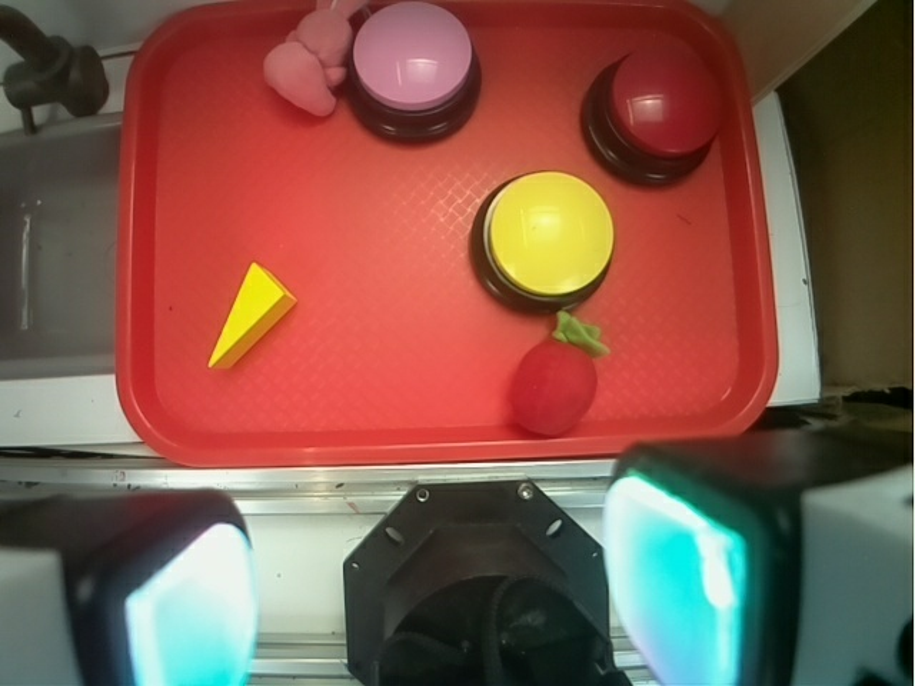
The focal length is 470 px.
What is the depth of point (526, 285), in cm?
26.3
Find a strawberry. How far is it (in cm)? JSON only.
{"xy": [556, 382], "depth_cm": 25.6}
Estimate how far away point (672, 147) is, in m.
0.273
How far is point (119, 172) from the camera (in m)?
0.286
